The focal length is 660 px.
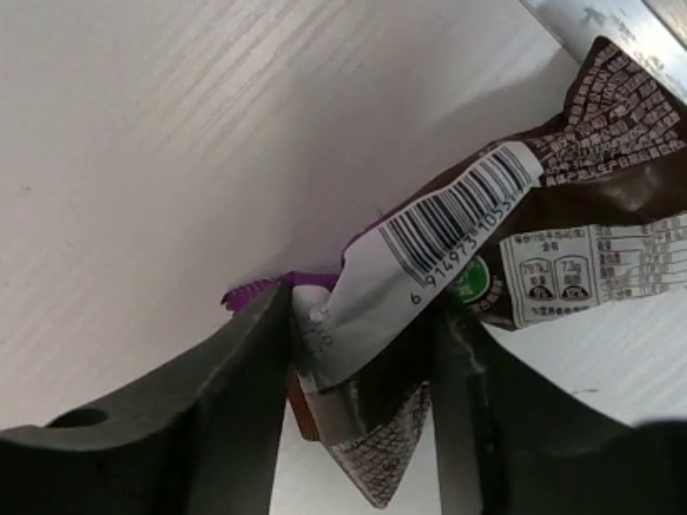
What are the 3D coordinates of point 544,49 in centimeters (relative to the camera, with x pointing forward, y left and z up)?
(13.1, -4.1, 4.3)

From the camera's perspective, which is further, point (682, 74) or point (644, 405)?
point (644, 405)

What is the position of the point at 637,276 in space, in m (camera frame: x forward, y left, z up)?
(0.127, -0.059, -0.004)

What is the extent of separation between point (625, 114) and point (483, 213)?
0.03m

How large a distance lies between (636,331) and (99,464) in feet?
0.44

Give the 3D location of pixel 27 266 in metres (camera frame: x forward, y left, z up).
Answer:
(0.156, 0.073, -0.002)

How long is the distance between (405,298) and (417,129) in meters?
0.04

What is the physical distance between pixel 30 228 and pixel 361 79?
0.08m

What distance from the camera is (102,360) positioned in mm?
165

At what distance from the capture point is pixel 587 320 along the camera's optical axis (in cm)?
15.3

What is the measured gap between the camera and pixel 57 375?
0.548 ft

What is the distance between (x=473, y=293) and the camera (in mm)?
137

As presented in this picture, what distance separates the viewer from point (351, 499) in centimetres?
17.6

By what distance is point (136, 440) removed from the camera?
0.06m

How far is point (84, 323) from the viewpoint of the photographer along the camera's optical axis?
16.1 centimetres

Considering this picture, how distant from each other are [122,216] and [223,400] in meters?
0.08

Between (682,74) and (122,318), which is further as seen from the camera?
(122,318)

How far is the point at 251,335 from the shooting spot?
0.11 m

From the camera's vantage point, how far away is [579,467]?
4.2 centimetres

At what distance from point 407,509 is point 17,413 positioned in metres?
0.10
